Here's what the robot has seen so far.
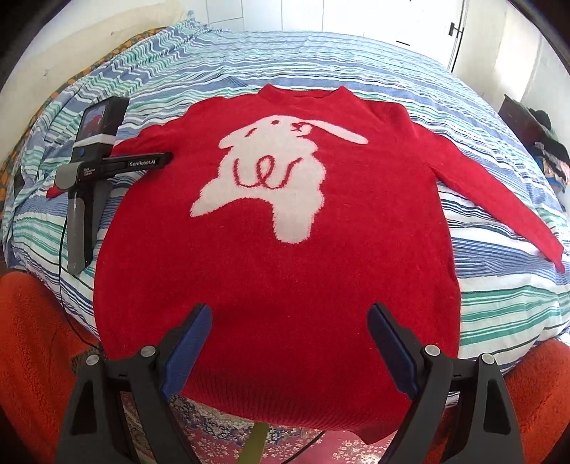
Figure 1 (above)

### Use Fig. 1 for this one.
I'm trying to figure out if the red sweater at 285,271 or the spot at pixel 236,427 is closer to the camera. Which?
The red sweater at 285,271.

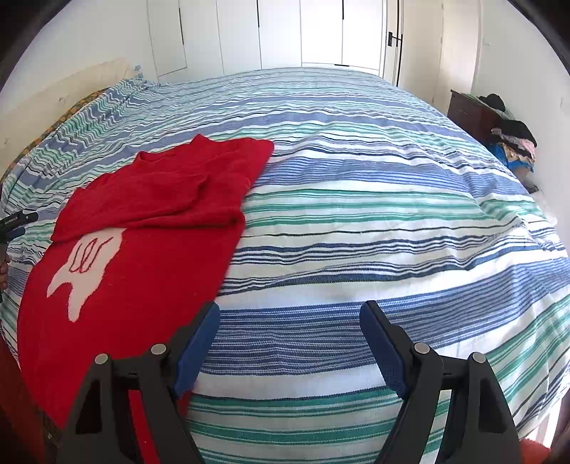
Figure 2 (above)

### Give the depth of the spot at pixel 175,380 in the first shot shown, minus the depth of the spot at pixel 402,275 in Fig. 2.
-8.7 cm.

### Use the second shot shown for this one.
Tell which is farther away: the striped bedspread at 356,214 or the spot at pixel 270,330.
The striped bedspread at 356,214.

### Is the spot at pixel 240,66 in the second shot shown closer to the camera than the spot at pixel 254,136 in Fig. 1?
No.

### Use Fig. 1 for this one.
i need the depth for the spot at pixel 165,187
Around 20.6 cm.

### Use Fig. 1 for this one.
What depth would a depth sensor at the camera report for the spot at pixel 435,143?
Around 25.0 cm.

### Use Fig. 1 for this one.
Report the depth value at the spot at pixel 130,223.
Around 18.3 cm.

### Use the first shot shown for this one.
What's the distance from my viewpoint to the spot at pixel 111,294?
Around 15.5 cm.

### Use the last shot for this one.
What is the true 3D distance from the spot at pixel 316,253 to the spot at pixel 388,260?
Around 5.8 cm.

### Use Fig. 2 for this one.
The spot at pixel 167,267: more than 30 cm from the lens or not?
No.

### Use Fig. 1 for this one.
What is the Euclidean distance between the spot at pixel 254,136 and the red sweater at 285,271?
Around 18.8 cm.

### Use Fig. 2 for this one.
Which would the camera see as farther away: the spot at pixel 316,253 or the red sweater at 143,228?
The red sweater at 143,228.

